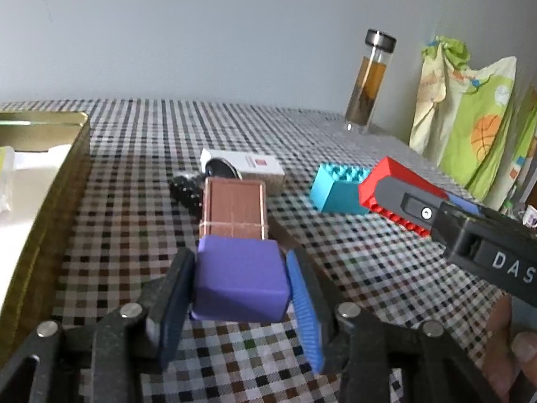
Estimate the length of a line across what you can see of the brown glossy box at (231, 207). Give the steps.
Actual size: about 4.2 cm
Edge pixels: (202, 207), (266, 208)
Size in the image = sqrt((266 - 202)^2 + (208 - 207)^2) = 64 px
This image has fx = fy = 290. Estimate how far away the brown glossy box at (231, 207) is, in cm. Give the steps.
Depth = focal length * actual size / size in the image = 290 * 4.2 / 64 = 19.0 cm
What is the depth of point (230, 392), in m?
0.116
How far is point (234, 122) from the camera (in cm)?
43.9
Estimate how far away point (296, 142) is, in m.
0.419
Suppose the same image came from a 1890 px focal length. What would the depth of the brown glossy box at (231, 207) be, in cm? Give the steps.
Depth = focal length * actual size / size in the image = 1890 * 4.2 / 64 = 124.0 cm
